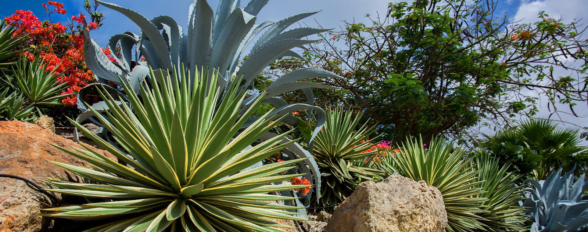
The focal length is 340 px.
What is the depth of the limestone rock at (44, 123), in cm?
252.0
